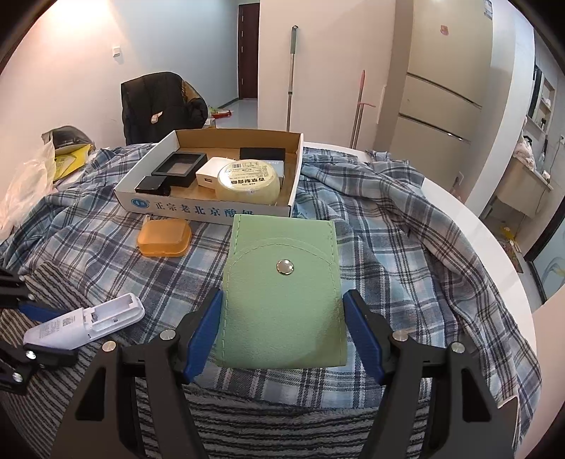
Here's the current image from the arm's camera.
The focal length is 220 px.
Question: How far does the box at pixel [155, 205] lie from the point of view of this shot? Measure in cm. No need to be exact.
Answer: approximately 23 cm

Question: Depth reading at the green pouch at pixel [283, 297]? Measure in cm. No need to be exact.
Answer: approximately 11 cm

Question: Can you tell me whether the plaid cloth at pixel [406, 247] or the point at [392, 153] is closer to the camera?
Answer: the plaid cloth at pixel [406, 247]

